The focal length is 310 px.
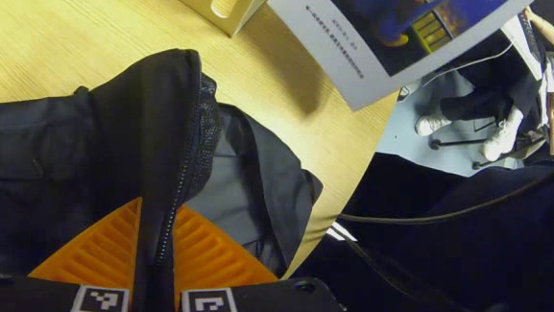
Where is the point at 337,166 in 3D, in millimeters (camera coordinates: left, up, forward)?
(-84, -19, 419)

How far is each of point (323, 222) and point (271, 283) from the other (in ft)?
1.091

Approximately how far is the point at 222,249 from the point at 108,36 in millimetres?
322

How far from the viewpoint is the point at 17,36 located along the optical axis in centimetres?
24.1

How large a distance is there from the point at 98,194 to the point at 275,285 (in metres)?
0.233

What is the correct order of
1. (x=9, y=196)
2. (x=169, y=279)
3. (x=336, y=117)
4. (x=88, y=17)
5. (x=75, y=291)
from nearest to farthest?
(x=75, y=291), (x=169, y=279), (x=9, y=196), (x=88, y=17), (x=336, y=117)

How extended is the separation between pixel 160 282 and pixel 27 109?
256 millimetres

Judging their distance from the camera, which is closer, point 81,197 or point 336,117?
point 81,197

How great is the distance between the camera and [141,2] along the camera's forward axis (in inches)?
12.30

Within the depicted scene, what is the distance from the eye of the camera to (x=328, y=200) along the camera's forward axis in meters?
0.411

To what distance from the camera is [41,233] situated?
22.2 centimetres

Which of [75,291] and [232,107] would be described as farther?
[232,107]

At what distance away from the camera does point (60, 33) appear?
26.6 cm

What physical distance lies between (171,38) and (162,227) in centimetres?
30.0

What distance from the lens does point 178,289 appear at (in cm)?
8.5

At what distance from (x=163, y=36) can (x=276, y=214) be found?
27.1cm

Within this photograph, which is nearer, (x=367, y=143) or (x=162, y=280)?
(x=162, y=280)

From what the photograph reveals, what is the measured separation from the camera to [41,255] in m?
0.222

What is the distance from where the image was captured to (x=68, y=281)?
7.2 centimetres

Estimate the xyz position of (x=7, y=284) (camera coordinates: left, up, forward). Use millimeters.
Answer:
(66, -48, 55)

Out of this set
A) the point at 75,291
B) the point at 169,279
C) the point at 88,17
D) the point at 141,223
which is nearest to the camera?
the point at 75,291

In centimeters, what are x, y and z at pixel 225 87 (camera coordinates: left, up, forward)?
(6.1, 9.2, 35.5)

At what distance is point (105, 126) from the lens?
24.7 centimetres
